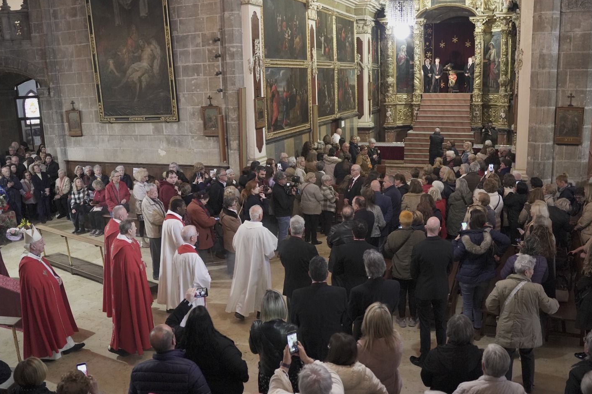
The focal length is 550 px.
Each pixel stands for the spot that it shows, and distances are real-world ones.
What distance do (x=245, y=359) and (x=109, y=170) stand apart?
9.43 metres

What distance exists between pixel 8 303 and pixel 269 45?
8531 millimetres

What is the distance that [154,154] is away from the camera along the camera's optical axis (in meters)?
13.7

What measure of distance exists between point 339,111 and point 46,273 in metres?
14.0

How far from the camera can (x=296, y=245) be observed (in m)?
6.16

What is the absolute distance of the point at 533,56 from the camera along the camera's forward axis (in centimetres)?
1099

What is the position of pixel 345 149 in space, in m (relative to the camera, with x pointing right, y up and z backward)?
(1.31, 1.26, -14.41)

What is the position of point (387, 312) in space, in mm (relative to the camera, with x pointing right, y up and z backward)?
(704, -889, -4185)

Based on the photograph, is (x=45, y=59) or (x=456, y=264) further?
(x=45, y=59)

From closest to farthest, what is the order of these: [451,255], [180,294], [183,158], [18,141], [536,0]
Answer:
[451,255] → [180,294] → [536,0] → [183,158] → [18,141]

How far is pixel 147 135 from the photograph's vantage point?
1370cm

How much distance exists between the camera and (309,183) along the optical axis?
1000 centimetres

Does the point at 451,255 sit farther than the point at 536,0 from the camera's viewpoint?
No

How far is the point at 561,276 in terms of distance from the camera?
7123mm

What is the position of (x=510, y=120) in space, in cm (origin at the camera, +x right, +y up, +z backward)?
(785, 280, -1977)

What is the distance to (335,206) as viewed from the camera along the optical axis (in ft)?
34.8

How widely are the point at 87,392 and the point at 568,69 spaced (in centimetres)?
1058

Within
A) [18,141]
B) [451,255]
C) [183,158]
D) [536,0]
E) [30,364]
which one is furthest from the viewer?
[18,141]

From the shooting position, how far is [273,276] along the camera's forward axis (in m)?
9.10

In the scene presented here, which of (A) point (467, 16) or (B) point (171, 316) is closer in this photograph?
(B) point (171, 316)

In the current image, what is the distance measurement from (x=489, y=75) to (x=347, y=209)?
1560 cm

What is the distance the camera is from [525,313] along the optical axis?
514 centimetres

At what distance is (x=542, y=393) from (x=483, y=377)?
92.9 inches
